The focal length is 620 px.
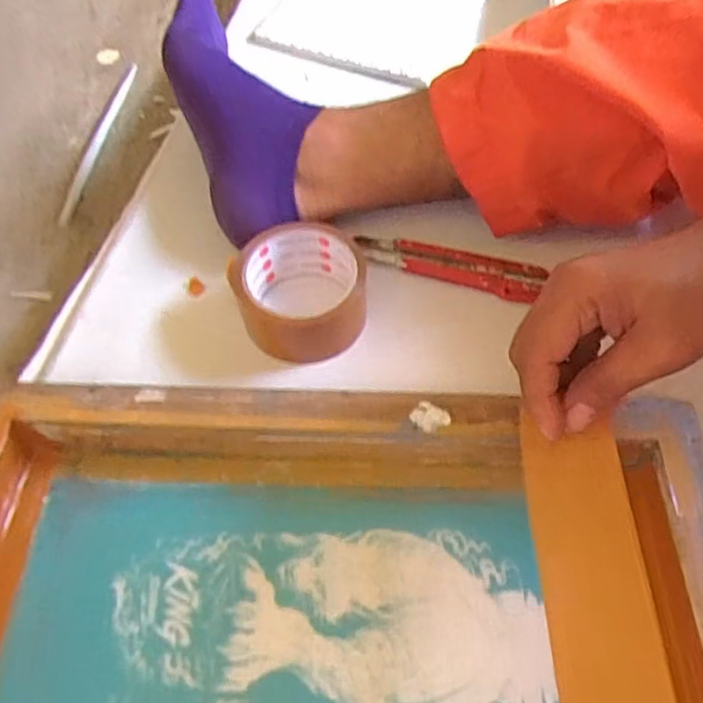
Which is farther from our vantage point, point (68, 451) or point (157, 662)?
point (68, 451)

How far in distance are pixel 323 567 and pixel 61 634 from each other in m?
0.150

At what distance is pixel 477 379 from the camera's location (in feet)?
1.467

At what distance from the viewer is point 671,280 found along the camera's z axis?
0.968 ft

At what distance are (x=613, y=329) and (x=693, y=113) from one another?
17.1cm

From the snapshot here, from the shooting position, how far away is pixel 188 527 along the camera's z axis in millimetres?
384

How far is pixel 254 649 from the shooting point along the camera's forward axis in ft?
1.141

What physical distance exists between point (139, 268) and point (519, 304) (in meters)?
0.297

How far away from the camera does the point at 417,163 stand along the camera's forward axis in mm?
469

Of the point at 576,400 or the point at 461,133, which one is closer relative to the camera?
the point at 576,400

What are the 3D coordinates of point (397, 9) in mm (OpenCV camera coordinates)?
(63, -469, 853)

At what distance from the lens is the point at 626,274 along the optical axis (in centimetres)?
30.1

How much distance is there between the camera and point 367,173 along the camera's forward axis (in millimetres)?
477

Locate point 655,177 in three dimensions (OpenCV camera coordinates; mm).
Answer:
(208, -119, 426)

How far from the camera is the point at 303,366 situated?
1.474 ft

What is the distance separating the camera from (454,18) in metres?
0.897

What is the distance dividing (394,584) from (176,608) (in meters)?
0.127

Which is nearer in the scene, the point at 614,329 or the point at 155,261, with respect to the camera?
the point at 614,329

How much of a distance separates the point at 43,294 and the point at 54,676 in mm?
348

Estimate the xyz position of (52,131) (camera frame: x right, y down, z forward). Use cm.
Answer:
(-33.6, -24.7, 70.1)

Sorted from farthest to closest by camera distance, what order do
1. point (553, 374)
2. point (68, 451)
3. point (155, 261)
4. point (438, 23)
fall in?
point (438, 23) > point (155, 261) > point (68, 451) > point (553, 374)

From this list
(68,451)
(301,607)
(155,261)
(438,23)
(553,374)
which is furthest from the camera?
(438,23)

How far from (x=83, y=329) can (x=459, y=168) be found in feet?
1.006
